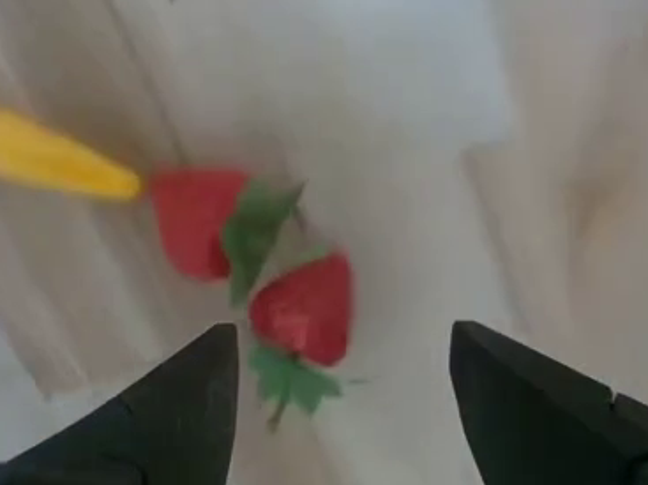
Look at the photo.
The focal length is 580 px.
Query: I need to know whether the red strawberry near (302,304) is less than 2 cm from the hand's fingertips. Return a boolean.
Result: false
